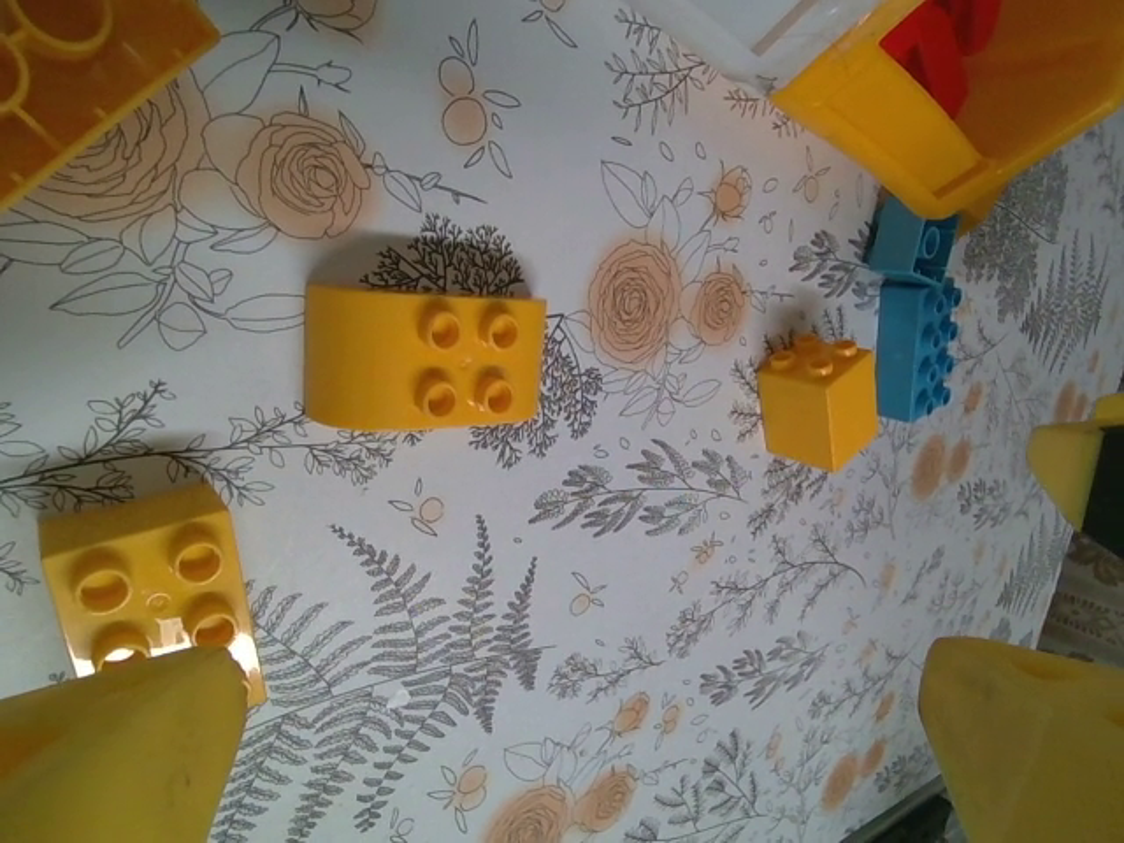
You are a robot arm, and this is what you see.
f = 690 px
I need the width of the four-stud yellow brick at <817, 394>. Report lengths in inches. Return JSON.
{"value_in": 1.7}
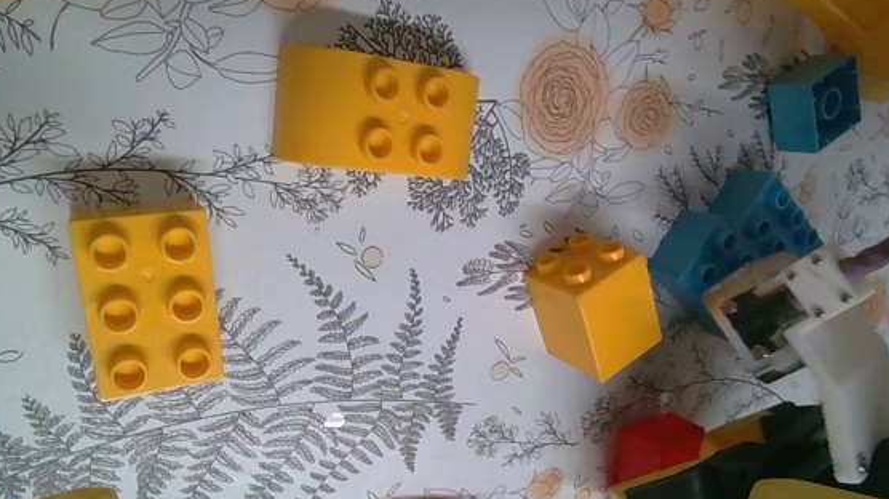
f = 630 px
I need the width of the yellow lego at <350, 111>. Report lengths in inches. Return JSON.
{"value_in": 1.2}
